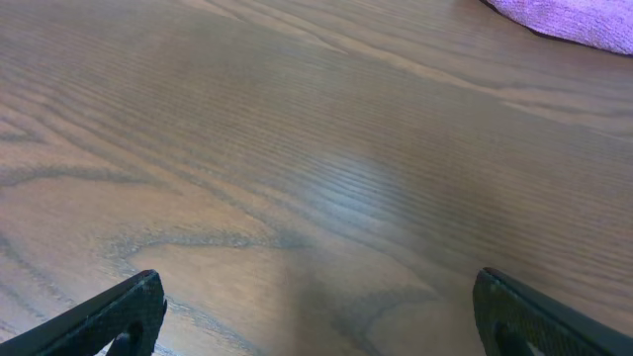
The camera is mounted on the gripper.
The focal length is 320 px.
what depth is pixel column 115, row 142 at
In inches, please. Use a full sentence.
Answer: From the viewpoint of this photo, pixel column 115, row 142 is 8.6 inches away.
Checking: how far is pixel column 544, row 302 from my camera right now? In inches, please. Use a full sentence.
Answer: Measured from the camera, pixel column 544, row 302 is 2.8 inches away.
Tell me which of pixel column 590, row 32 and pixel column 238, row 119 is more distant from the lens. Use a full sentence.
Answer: Checking pixel column 590, row 32 against pixel column 238, row 119, the farther from the camera turns out to be pixel column 590, row 32.
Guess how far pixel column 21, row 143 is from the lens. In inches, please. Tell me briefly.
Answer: Pixel column 21, row 143 sits 8.4 inches from the camera.
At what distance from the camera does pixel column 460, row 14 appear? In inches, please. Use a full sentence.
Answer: Along the camera's viewing axis, pixel column 460, row 14 is 13.2 inches out.
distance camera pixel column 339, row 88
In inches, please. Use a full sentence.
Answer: The distance between the lens and pixel column 339, row 88 is 10.4 inches.
